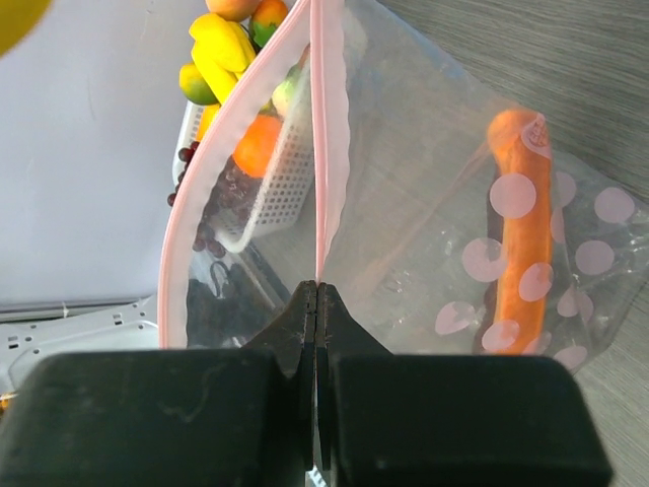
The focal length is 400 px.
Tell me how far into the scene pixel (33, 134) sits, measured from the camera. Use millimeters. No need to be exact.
Estimated at 597 mm.
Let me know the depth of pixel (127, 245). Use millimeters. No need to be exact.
It's roughly 799 mm from the lens.
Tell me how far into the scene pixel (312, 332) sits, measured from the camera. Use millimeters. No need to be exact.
The camera is 95 mm from pixel (312, 332).
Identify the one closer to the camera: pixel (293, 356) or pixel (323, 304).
Pixel (293, 356) is closer.
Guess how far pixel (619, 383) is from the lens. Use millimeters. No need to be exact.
Its depth is about 302 mm.
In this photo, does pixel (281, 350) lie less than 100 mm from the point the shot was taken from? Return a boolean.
True
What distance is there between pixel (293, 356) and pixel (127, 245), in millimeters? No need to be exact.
The distance is about 823 mm.
